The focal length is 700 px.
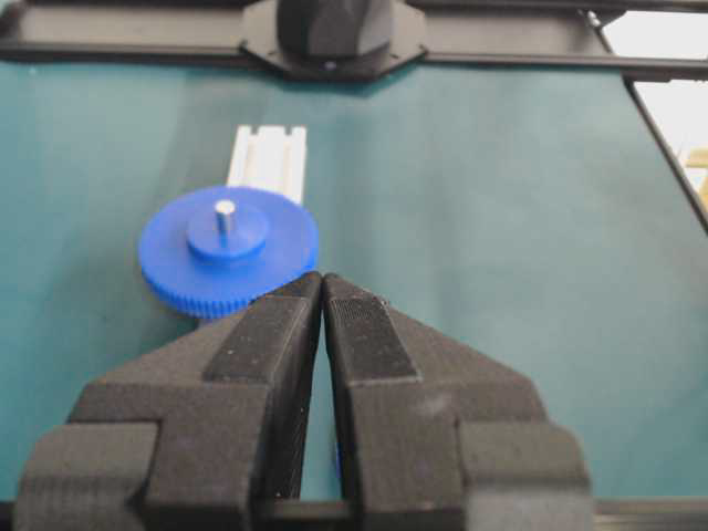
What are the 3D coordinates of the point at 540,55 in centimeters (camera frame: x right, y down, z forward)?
(21.7, -22.4, 76.6)

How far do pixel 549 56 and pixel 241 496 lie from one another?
30.22 inches

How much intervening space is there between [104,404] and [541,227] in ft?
1.68

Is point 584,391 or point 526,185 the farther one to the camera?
point 526,185

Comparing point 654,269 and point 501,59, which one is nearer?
point 654,269

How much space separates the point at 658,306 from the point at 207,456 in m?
0.48

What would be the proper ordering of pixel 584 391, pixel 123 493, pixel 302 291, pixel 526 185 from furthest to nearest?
pixel 526 185
pixel 584 391
pixel 302 291
pixel 123 493

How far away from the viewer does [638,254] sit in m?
0.54

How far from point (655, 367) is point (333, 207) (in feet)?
0.87

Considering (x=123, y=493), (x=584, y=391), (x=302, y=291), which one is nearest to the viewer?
(x=123, y=493)

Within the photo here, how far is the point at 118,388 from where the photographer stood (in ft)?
0.31

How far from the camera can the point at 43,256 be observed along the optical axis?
51.8cm

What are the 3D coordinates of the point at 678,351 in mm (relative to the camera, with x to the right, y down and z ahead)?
(224, 60, 466)

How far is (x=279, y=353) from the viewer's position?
112 millimetres

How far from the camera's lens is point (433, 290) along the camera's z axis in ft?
1.65

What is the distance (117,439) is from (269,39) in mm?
711

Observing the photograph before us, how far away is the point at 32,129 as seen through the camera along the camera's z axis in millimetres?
651

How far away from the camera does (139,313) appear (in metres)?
0.48

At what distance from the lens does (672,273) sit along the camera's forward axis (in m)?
0.53

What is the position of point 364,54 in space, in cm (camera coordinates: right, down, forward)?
(2.4, -21.1, 72.1)

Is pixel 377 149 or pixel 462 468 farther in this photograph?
pixel 377 149

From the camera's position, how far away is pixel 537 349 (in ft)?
1.52

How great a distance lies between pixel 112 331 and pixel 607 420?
318 millimetres
